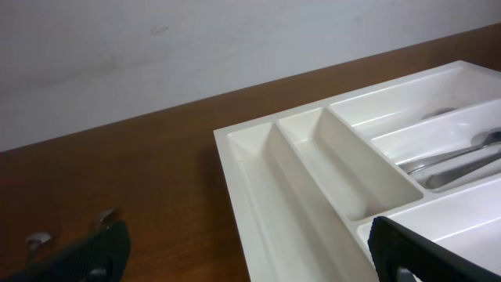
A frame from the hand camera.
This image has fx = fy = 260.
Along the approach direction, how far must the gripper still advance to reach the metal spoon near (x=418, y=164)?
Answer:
8.0 inches
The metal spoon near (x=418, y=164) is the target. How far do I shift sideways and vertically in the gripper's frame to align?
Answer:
right: 8.3 inches, then down: 3.7 inches
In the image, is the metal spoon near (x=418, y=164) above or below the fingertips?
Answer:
above
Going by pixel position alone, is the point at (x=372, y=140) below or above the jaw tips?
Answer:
above
